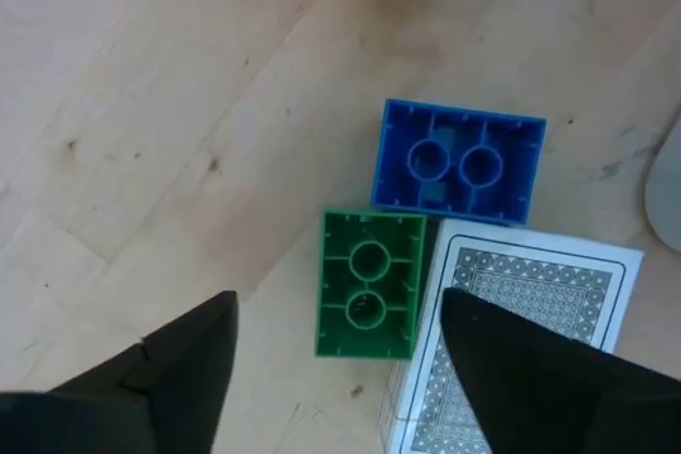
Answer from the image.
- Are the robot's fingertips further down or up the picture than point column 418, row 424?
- The robot's fingertips are further up in the picture.
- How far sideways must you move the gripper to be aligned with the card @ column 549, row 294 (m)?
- From here, 0.072 meters to the right.
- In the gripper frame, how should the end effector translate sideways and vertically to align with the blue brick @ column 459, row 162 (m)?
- Move the gripper 0.038 meters to the right and 0.033 meters up.
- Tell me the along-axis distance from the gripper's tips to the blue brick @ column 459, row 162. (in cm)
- I'd say 2.5 centimeters.
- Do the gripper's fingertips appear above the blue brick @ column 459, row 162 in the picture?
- No.
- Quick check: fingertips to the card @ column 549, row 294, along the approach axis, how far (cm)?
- 2.3 centimeters or so.
